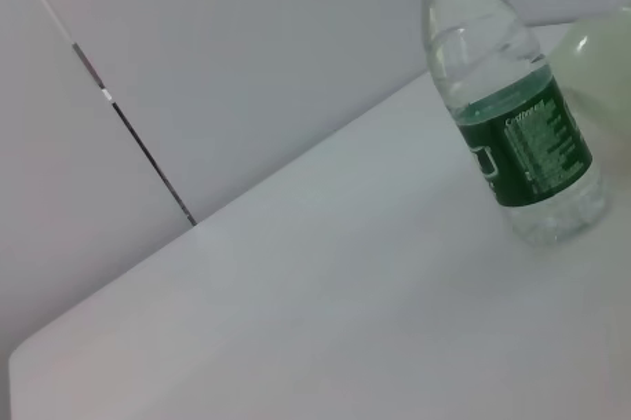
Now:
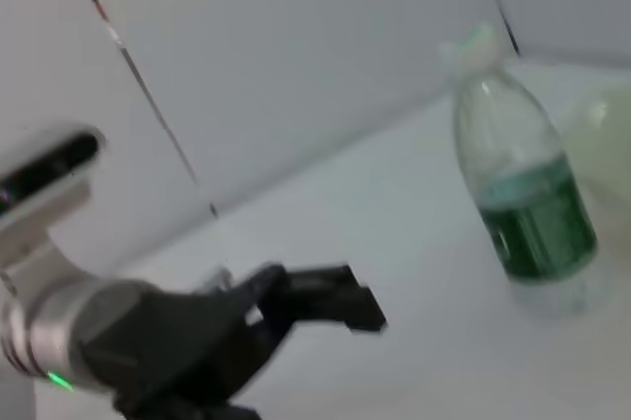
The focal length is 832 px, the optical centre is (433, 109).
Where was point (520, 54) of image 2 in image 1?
hidden
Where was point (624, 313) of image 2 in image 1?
[627, 220]
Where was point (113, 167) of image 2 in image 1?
[80, 181]
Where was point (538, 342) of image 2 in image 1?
[538, 263]
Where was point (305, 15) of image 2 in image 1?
[268, 8]
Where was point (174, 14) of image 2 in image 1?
[130, 15]
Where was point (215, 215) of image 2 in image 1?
[193, 223]
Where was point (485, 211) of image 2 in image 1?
[467, 128]
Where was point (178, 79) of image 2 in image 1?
[141, 82]
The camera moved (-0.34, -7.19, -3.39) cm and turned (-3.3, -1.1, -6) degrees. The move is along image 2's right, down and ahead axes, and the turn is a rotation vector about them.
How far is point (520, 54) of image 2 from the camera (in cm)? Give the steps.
In image 1: hidden, so can't triangulate
Estimated depth ≈ 101.2 cm
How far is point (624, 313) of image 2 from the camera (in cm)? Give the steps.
In image 1: (627, 220)
Lens distortion: small
With the camera's turn undone = (627, 220) rotated by (3.3, 1.1, 6) degrees = (632, 192)
Parallax in y = 192 − 313 = -121 px
Pixels from centre = 192 − 109 = 83 px
Depth = (focal length × move down − pixels from centre × move ahead) ÷ parallax = (832 × (-7.19) − 83 × (-3.39)) ÷ (-121) = (-5982.08 − (-281.37)) ÷ (-121) = -5700.71 ÷ (-121) = 47.1 cm
